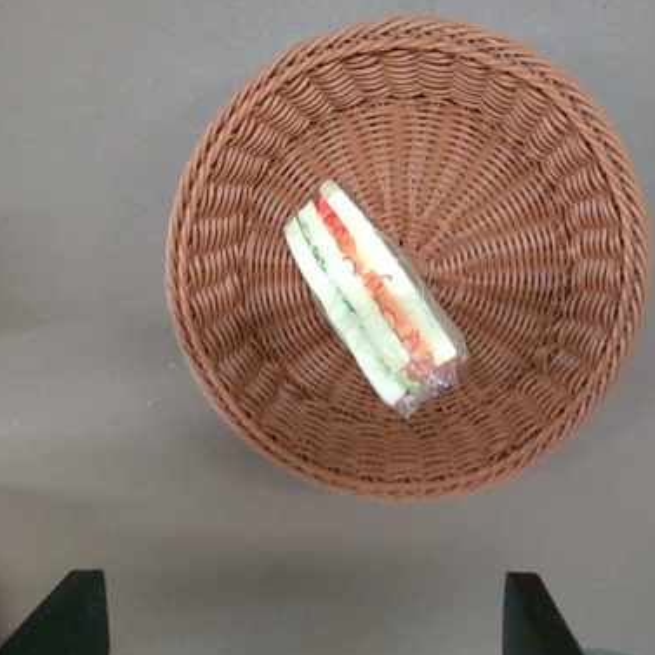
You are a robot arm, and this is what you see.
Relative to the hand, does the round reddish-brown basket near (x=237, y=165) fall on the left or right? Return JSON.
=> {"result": "left"}
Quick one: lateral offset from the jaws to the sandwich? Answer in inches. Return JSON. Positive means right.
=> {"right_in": 0.8}
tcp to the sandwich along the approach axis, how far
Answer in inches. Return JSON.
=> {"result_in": 8.5}
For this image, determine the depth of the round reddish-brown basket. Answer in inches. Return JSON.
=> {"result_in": 16.2}
